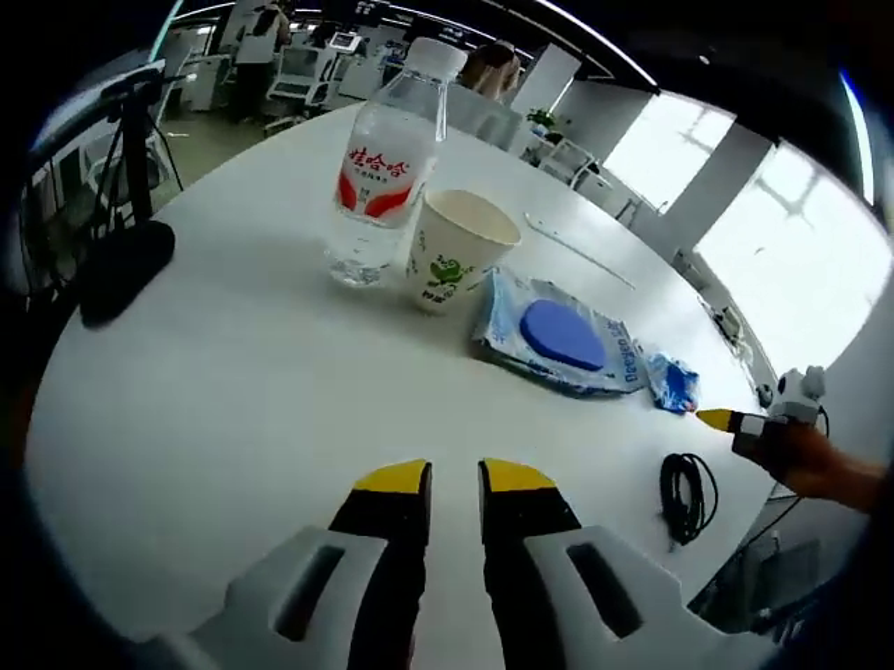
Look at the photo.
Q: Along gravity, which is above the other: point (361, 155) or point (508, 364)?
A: point (361, 155)
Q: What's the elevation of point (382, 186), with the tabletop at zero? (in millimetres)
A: 85 mm
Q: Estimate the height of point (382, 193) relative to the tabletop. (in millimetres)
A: 81 mm
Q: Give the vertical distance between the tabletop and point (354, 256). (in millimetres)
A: 28 mm
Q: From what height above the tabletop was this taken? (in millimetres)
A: 156 mm
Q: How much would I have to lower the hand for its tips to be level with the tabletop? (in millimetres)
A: 39 mm
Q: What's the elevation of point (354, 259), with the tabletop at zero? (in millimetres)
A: 25 mm
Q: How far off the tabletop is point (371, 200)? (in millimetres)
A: 75 mm
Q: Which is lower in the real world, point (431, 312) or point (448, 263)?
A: point (431, 312)
